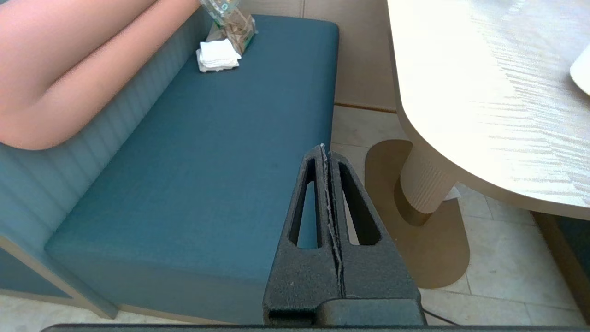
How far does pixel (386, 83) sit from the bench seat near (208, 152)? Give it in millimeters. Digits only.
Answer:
1241
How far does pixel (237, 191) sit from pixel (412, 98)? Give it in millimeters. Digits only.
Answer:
432
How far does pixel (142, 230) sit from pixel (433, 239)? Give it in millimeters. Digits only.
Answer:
1043
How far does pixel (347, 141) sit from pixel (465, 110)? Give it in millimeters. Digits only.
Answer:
1180
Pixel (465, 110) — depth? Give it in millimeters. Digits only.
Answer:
434
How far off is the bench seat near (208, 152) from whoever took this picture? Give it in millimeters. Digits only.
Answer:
786
